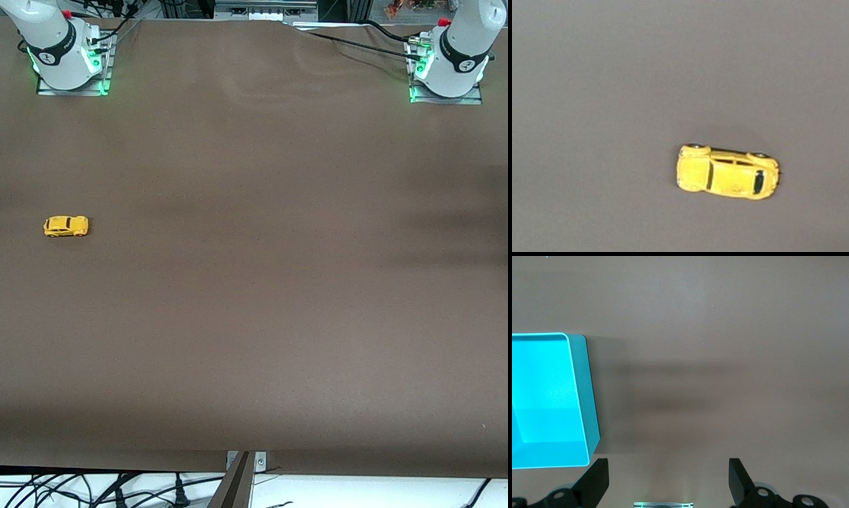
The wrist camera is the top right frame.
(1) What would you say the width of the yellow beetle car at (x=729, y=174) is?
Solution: roughly 1.8 in
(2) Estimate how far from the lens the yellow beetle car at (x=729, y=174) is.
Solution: Depth: 20.7 in.
